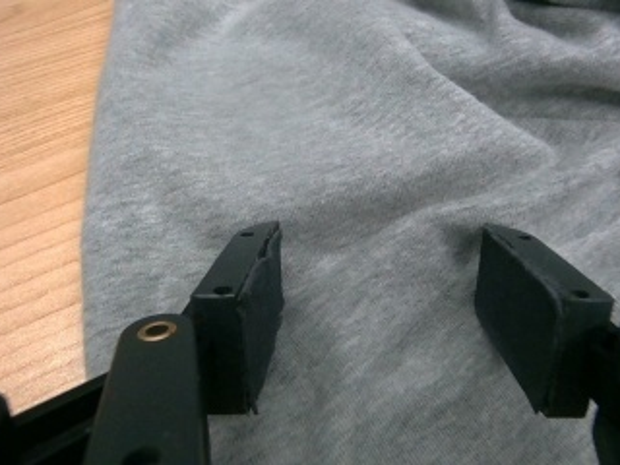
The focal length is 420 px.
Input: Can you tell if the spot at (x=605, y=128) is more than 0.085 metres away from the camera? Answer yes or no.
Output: Yes.
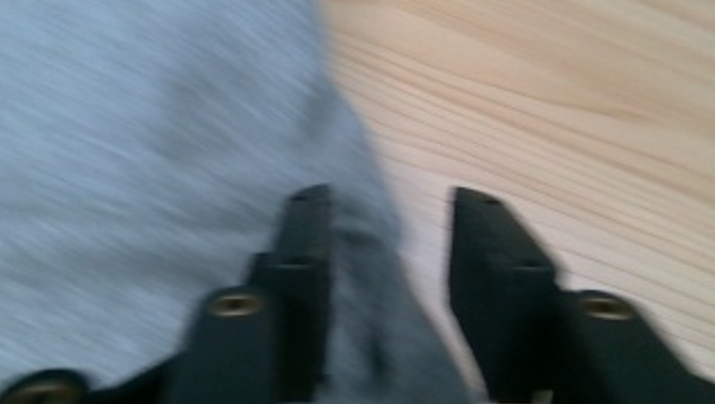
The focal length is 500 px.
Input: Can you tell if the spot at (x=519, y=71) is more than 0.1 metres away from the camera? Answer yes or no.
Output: Yes.
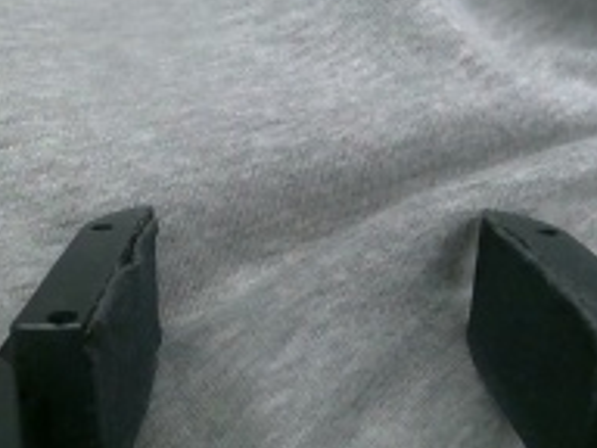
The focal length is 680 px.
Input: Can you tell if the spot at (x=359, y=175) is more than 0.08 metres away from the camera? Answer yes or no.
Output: Yes.
